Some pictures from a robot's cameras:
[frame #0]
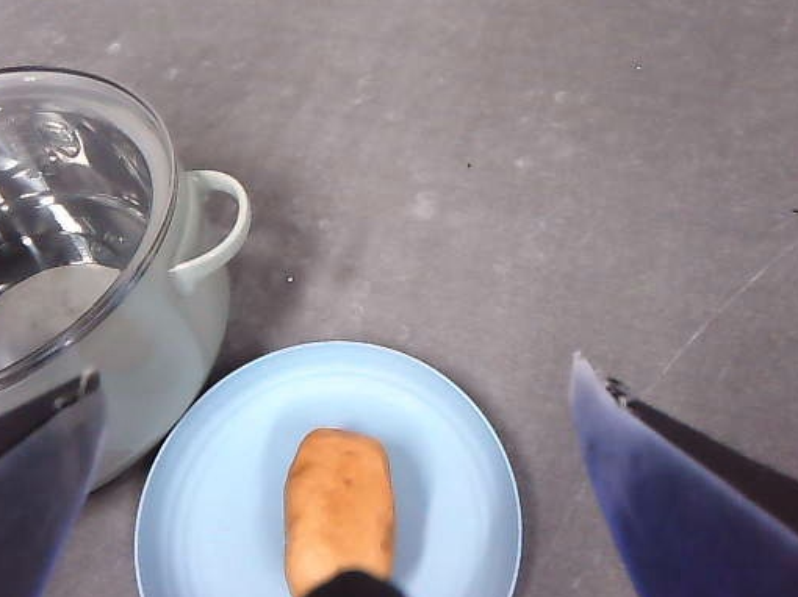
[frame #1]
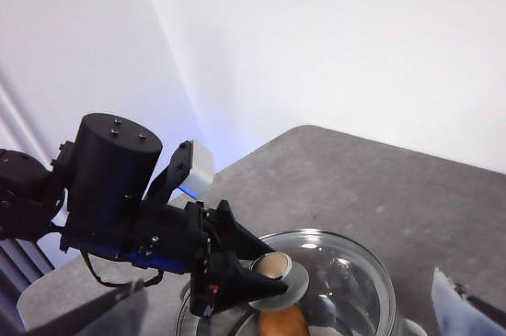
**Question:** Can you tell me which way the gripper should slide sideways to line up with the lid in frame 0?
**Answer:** Left

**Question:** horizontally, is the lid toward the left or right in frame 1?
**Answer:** Right

